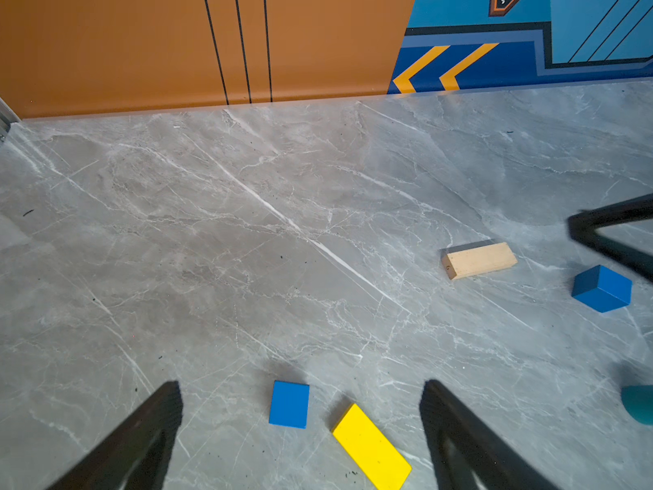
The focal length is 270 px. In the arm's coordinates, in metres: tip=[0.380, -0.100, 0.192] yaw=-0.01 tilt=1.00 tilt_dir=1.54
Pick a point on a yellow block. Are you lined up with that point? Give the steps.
Yellow block: at (383, 465)
Where the gripper would land if it went straight down: (292, 407)
Error right in the image ≈ 0.073 m
Error up in the image ≈ -0.038 m
Image right, in the arm's axes = (cos(yaw), sin(yaw)) = (cos(-0.01), sin(-0.01)) = (1.000, -0.010)
Image up, in the arm's axes = (-sin(yaw), cos(yaw)) = (0.010, 1.000)
Move = error right * image right + error up * image up = 0.073 * (1.000, -0.010) + (-0.038) * (0.010, 1.000) = (0.073, -0.039) m
Target = tip + move = (0.380, -0.100) + (0.073, -0.039) = (0.453, -0.139) m
Distance to move = sqrt(0.073^2 + (-0.039)^2) = 0.083 m
Lined up (within 0.02 m)? 0.083 >= 0.02, so no
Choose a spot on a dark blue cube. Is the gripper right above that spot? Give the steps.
Dark blue cube: at (601, 288)
Where the gripper would land if it went straight down: (292, 407)
Error right in the image ≈ 0.310 m
Error up in the image ≈ 0.093 m
Image right, in the arm's axes = (cos(yaw), sin(yaw)) = (cos(-0.01), sin(-0.01)) = (1.000, -0.010)
Image up, in the arm's axes = (-sin(yaw), cos(yaw)) = (0.010, 1.000)
Move = error right * image right + error up * image up = 0.310 * (1.000, -0.010) + 0.093 * (0.010, 1.000) = (0.311, 0.090) m
Target = tip + move = (0.380, -0.100) + (0.311, 0.090) = (0.691, -0.010) m
Distance to move = sqrt(0.311^2 + 0.090^2) = 0.324 m
Lined up (within 0.02 m)? 0.324 >= 0.02, so no
